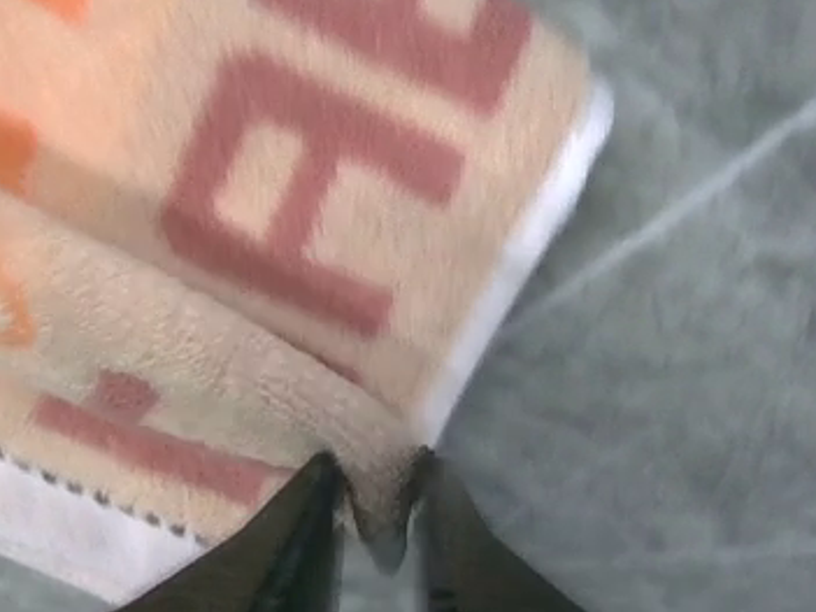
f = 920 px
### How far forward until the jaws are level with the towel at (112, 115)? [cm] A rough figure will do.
Looks like 4 cm.

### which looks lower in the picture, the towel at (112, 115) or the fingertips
The fingertips are lower in the picture.

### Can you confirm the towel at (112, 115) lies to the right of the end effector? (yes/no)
no

